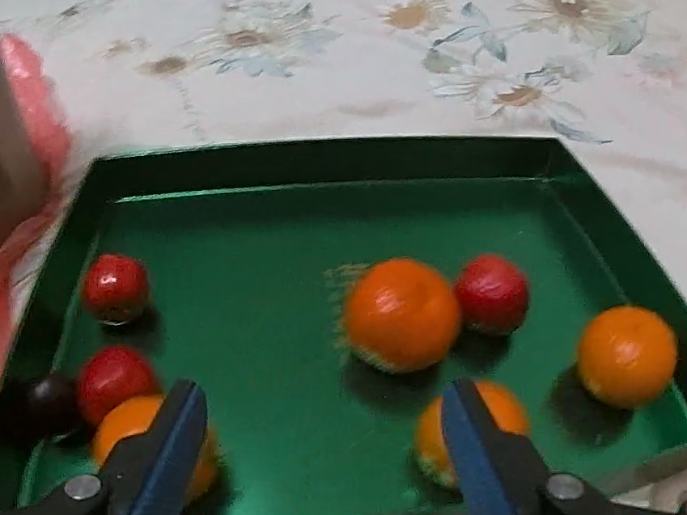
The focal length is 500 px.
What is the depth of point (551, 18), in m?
0.465
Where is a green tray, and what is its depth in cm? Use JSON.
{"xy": [254, 240], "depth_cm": 26.5}
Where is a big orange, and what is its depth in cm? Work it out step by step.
Position in the image: (402, 314)
Opposite edges: (352, 292), (453, 342)
Apparent size = √((453 − 352)² + (342 − 292)²) = 113 px
Actual size ≈ 4.3 cm
Depth = focal length × actual size / apparent size = 500 × 4.3 / 113 = 19.0 cm
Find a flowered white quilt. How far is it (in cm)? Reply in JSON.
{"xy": [348, 43], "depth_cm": 47.9}
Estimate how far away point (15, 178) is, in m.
0.267
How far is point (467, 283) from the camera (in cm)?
20.5
